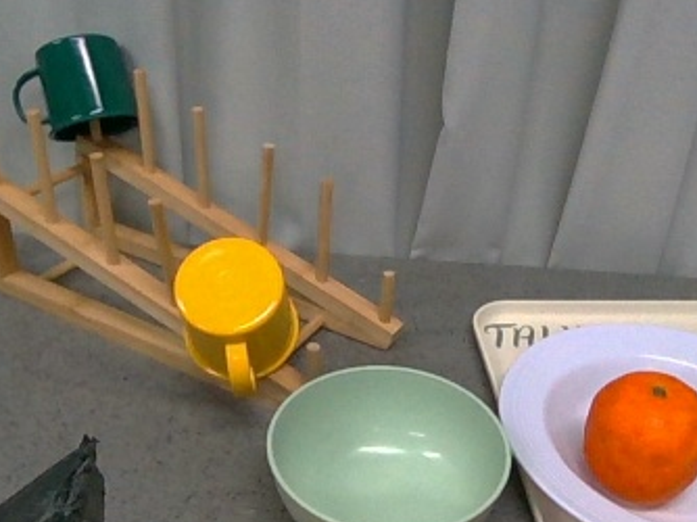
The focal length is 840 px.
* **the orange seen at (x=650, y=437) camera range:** 457 millimeters
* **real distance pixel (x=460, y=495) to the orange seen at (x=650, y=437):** 112 millimeters
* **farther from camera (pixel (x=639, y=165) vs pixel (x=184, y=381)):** Pixel (x=639, y=165)
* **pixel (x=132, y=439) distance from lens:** 527 millimeters
